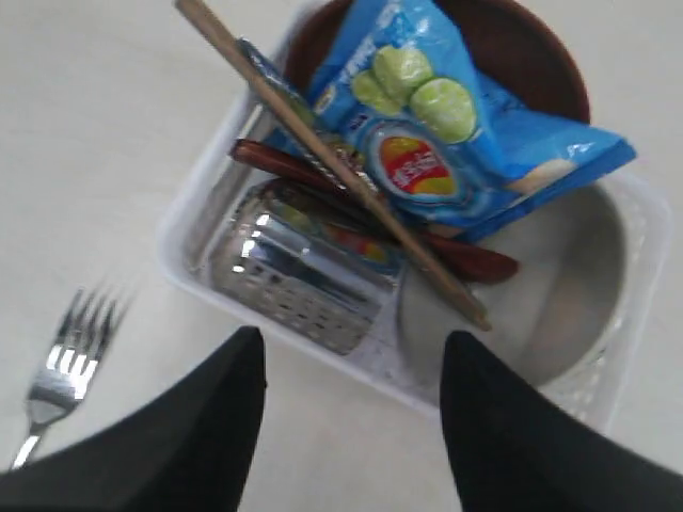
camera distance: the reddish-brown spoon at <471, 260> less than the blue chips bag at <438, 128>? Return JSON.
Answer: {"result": false}
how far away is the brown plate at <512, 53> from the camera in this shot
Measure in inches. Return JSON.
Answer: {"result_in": 8.5}
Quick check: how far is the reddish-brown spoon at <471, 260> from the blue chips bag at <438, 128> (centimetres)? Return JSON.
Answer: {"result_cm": 10.1}
